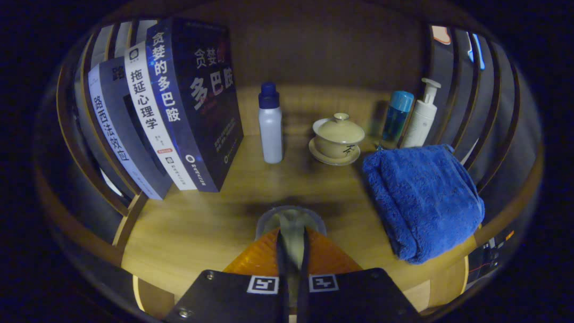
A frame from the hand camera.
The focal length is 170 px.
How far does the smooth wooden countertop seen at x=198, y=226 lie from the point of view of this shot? The smooth wooden countertop seen at x=198, y=226 sits about 178 mm away.
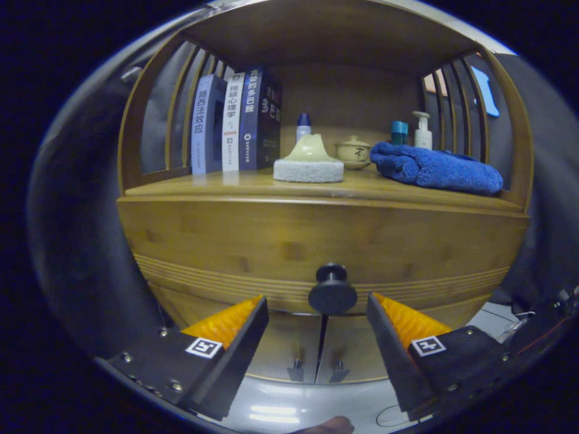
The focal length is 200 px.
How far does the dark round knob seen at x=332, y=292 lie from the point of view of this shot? The dark round knob seen at x=332, y=292 sits about 133 mm away.
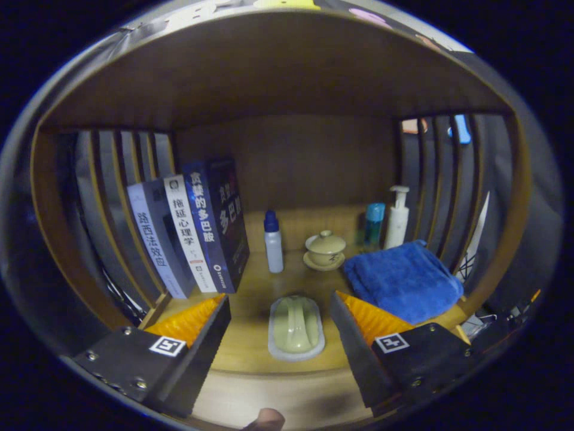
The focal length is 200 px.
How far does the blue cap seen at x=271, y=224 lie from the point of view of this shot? The blue cap seen at x=271, y=224 sits about 352 mm away.
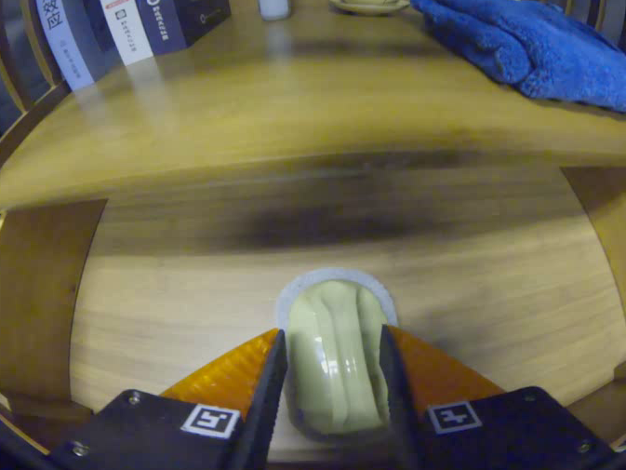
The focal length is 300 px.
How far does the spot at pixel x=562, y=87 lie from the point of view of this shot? The spot at pixel x=562, y=87 sits about 109 mm away.
